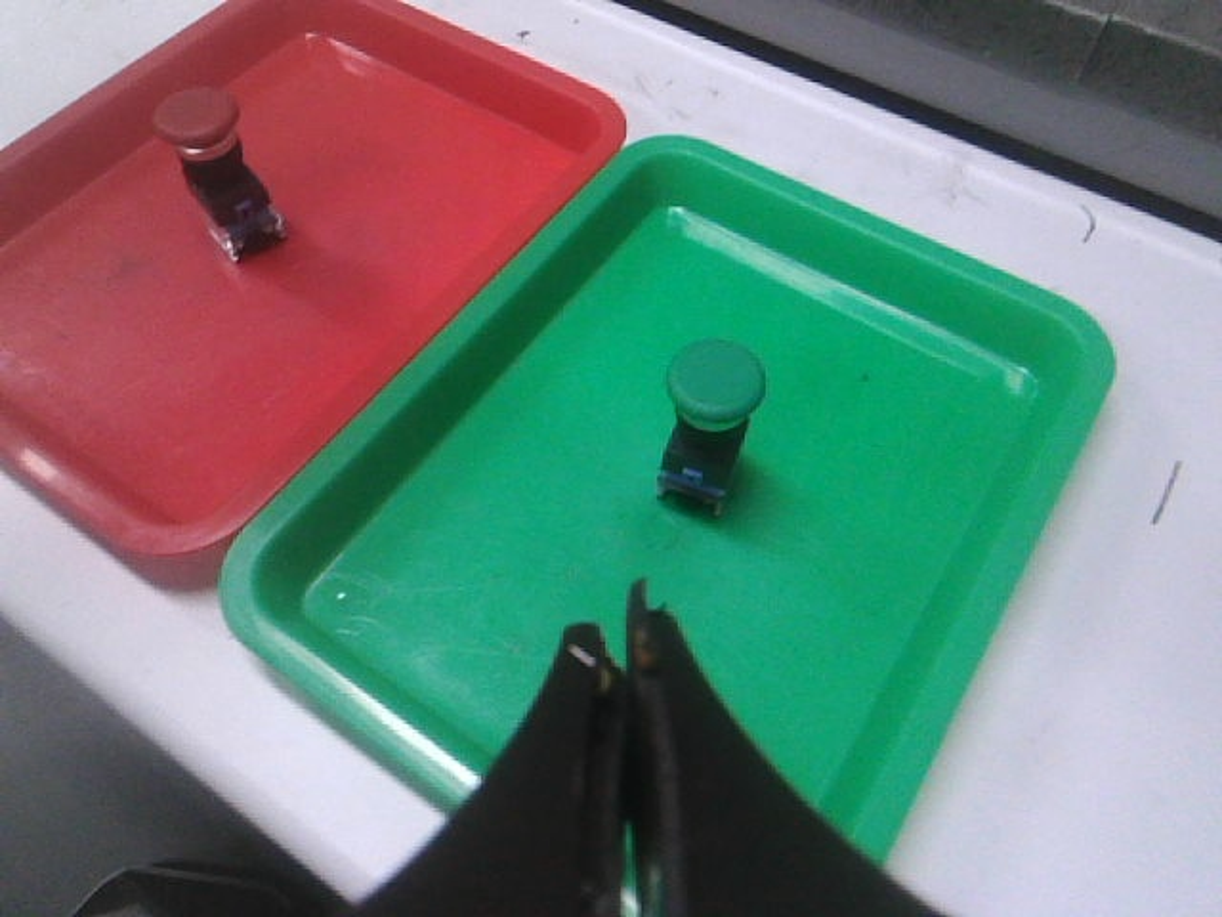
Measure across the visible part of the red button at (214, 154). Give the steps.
Actual span ~ 7.8 cm
Edge pixels: (184, 93), (261, 246)
Span in the image = sqrt((261 - 184)**2 + (246 - 93)**2) = 171 px
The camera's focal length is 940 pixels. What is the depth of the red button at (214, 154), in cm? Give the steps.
Depth = focal length * actual span / span in the image = 940 * 7.8 / 171 = 42.9 cm
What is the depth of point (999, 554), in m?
0.366
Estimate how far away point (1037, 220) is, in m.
0.508
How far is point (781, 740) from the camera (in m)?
0.355
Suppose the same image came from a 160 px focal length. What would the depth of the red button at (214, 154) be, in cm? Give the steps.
Depth = focal length * actual span / span in the image = 160 * 7.8 / 171 = 7.3 cm
